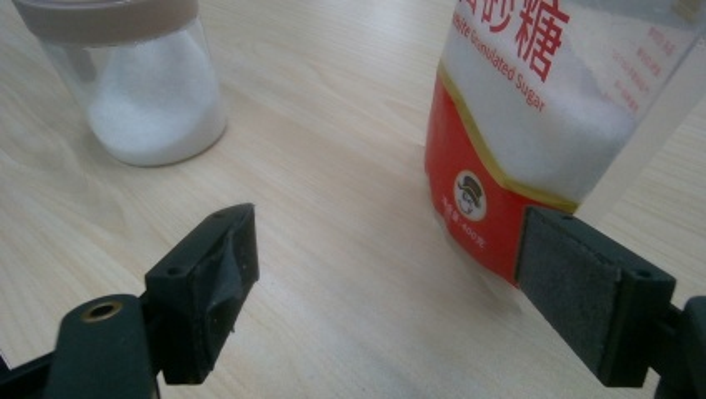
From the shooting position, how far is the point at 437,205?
0.641ft

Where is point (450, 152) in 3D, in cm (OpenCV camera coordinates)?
(4.6, -2.2, 17.1)

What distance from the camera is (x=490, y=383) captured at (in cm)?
14.0

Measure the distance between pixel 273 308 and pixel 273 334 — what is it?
0.01 meters

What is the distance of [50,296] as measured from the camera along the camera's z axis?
16.6 cm

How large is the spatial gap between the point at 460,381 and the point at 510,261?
5.4cm

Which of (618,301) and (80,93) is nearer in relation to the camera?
(618,301)

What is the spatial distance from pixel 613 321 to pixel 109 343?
3.39 inches

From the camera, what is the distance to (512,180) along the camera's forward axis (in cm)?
13.6

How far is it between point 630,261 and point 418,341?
98 millimetres

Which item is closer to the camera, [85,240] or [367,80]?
[85,240]

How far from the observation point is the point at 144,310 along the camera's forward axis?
6.1cm

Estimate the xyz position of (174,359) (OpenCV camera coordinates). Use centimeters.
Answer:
(-3.2, 2.9, 6.5)

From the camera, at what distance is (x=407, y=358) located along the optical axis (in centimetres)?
14.7

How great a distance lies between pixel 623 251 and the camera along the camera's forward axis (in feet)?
0.24

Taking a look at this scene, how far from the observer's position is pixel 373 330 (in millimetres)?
155

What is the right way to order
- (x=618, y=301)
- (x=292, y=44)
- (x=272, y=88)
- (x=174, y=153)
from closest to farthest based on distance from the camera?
1. (x=618, y=301)
2. (x=174, y=153)
3. (x=272, y=88)
4. (x=292, y=44)
